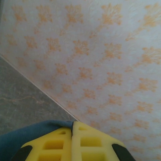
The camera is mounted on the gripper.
Between the spot at pixel 157,66 and the spot at pixel 86,80, the lens is nearest to the spot at pixel 157,66.
The nearer to the camera, of the spot at pixel 73,87 and the spot at pixel 158,21, is the spot at pixel 158,21.
From the viewpoint of this photo, the spot at pixel 16,65 is 0.549 m away.
From where the picture was taken, the spot at pixel 94,116 is about 0.576 m away.
